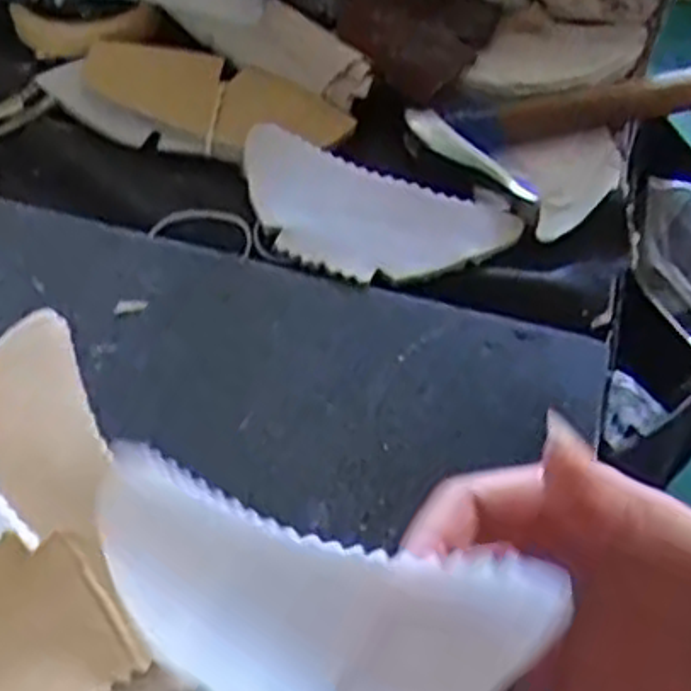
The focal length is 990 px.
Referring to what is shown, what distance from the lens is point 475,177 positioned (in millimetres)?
516

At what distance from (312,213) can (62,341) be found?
0.445 feet

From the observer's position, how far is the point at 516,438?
0.41 m

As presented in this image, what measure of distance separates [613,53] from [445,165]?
0.15 metres

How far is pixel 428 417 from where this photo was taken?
422mm

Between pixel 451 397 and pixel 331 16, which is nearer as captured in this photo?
pixel 451 397

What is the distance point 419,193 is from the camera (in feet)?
1.64

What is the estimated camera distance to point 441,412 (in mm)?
423

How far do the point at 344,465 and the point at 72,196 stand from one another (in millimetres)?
234

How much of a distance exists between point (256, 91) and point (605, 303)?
9.45 inches

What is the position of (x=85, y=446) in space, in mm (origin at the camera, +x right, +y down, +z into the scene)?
(-104, 41, 397)

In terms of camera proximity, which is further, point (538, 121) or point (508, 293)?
point (538, 121)

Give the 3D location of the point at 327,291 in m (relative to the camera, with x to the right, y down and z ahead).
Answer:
(-0.008, -0.025, 0.466)

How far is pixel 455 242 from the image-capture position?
1.595 ft

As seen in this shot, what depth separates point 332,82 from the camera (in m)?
0.54

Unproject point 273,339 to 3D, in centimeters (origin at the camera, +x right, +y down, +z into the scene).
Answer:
(-3.2, -0.3, 44.4)

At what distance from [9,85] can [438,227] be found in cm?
27.7

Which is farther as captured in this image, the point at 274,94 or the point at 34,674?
the point at 274,94

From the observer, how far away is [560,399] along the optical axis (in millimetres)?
435

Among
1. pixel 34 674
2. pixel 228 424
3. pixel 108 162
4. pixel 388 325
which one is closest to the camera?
pixel 34 674

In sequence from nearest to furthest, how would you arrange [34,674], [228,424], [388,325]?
[34,674]
[228,424]
[388,325]

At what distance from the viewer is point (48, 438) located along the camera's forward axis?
39.9 centimetres

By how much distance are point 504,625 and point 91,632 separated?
16.5 centimetres
